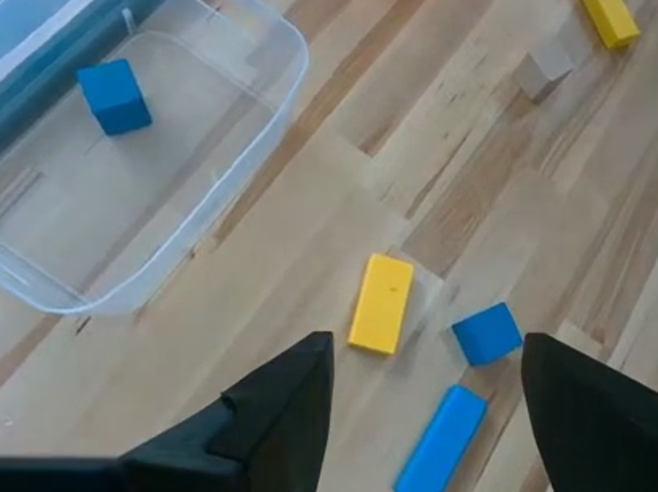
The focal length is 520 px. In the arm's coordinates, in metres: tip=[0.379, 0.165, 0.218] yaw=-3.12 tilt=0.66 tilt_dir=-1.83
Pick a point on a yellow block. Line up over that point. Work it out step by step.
Yellow block: pixel (382, 303)
Where the gripper would land: (330, 399)
Gap right in the image ≈ 0.029 m
Gap up in the image ≈ 0.059 m
Image right, in the arm's axes = (cos(yaw), sin(yaw)) = (cos(-3.12), sin(-3.12)) = (-1.000, -0.022)
Image up, in the arm's axes = (-sin(yaw), cos(yaw)) = (0.022, -1.000)
Move = gap right × image right + gap up × image up = 0.029 × (-1.000, -0.022) + 0.059 × (0.022, -1.000) = (-0.028, -0.060) m
New position = tip + move = (0.379, 0.165) + (-0.028, -0.060) = (0.351, 0.105) m
Length of the move = √((-0.028)² + (-0.060)²) = 0.066 m
Lined up before the move (within 0.02 m)? 0.066 ≥ 0.02, so no
